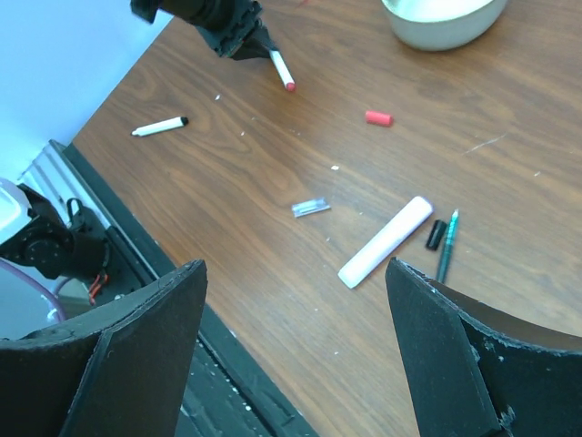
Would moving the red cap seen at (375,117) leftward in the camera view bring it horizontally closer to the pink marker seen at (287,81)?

yes

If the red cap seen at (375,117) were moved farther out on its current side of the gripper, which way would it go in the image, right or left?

right

